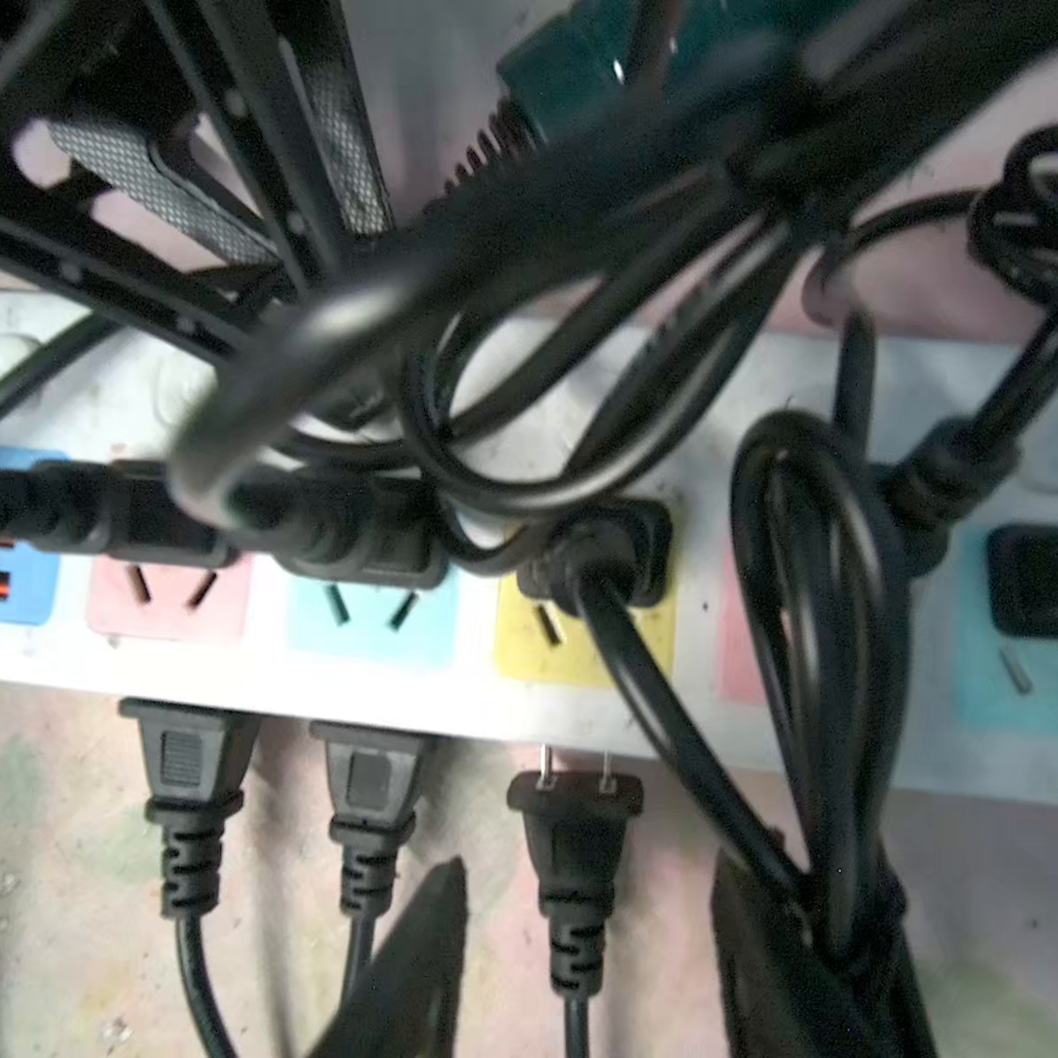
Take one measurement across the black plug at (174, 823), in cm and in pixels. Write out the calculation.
True size ≈ 4.4 cm
Endpoints: (162, 914), (191, 706)
Size in the image = sqrt((191 - 162)^2 + (914 - 706)^2) = 210 px
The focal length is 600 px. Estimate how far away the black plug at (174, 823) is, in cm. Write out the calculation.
Depth = focal length * true size / size in the image = 600 * 4.4 / 210 = 12.6 cm
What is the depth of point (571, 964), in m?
0.12
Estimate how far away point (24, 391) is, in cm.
12.3
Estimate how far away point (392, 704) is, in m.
0.12
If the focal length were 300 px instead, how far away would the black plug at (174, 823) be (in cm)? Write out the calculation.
Depth = focal length * true size / size in the image = 300 * 4.4 / 210 = 6.3 cm
